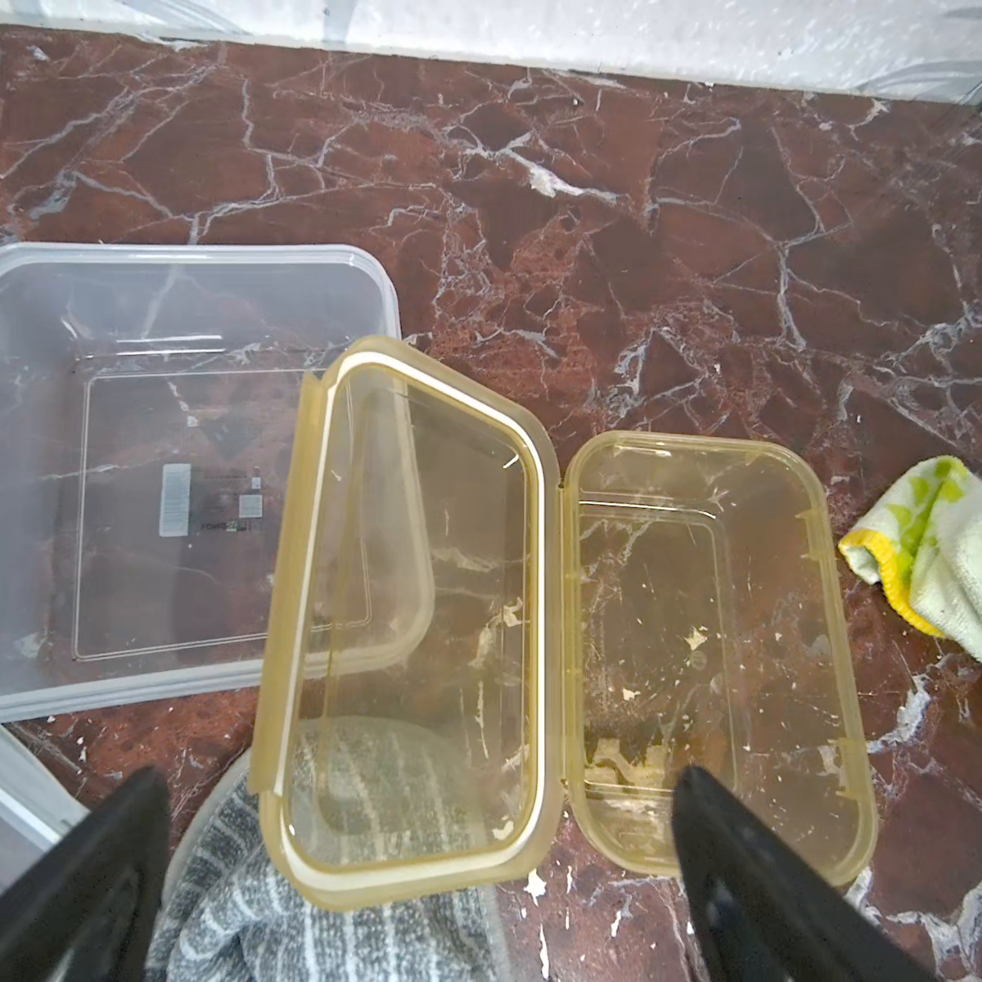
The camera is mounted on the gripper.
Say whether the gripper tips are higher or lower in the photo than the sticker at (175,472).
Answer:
Lower
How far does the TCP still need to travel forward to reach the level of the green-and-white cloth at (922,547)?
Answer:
0.208 m
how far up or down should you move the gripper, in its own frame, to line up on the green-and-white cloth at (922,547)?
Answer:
Down 0.085 m
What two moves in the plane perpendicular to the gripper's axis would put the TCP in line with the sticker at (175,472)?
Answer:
Left 0.126 m, down 0.031 m
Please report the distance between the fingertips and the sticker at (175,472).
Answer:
0.230 m
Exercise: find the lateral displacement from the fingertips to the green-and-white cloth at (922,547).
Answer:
Right 0.290 m
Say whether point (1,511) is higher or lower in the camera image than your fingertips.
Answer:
Higher
